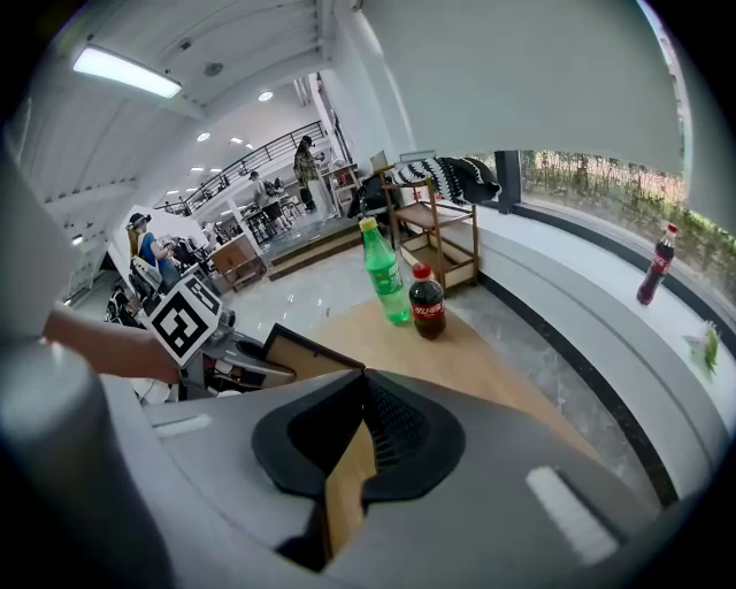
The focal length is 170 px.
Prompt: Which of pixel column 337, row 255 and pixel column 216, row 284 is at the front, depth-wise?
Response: pixel column 337, row 255

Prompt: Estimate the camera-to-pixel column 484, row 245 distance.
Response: approximately 840mm

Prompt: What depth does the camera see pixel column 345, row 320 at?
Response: approximately 470mm

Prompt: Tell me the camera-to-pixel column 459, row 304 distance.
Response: approximately 975mm

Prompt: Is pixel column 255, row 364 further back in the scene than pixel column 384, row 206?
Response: no

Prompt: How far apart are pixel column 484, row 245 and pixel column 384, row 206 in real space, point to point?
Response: approximately 1117mm

